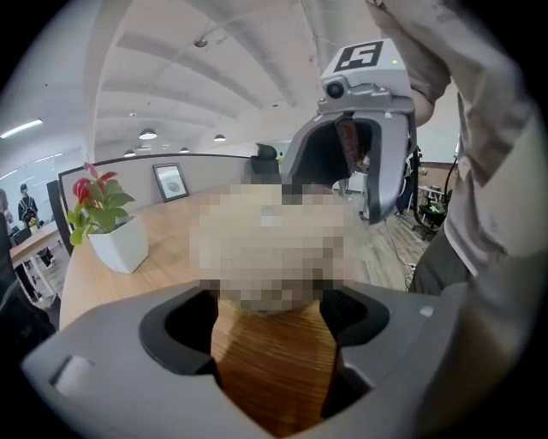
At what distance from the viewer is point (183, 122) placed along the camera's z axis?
3.998 meters

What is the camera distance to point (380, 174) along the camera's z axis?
0.200 ft

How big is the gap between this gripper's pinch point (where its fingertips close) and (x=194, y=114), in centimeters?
654.2

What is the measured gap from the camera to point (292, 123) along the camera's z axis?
16.603 ft

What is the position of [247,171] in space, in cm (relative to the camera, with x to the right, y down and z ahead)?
(-25.5, -48.4, 127.0)

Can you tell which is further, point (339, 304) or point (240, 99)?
point (240, 99)

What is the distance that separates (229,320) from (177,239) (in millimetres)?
197

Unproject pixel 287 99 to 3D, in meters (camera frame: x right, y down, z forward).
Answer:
(0.589, -4.533, 3.912)

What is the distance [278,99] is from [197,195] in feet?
18.901

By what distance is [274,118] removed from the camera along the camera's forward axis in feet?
16.648

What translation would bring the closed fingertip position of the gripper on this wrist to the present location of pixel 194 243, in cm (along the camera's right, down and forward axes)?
(-14.5, -0.8, 9.8)

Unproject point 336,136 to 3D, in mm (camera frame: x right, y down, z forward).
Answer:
(69, -87, 116)

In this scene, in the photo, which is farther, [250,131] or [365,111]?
[250,131]

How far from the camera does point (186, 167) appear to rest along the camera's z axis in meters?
0.670

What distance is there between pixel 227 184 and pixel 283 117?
5.898 m

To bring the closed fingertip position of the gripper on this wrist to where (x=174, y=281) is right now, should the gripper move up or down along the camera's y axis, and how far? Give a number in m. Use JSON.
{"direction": "down", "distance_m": 0.024}

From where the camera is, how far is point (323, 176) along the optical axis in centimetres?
14.2

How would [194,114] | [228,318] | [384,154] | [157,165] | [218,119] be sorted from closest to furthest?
[384,154], [228,318], [157,165], [194,114], [218,119]

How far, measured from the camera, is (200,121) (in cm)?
450.0

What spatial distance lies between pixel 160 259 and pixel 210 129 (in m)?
7.229

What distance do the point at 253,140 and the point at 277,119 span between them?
1488mm

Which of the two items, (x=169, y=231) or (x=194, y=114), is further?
(x=194, y=114)

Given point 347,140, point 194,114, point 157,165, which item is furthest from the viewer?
point 194,114

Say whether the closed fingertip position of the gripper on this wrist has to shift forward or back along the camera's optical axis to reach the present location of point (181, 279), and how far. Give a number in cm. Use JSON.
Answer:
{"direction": "forward", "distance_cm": 2.2}

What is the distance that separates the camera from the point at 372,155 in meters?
0.068

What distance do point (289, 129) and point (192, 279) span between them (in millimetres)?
6609

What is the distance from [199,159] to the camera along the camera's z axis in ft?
2.462
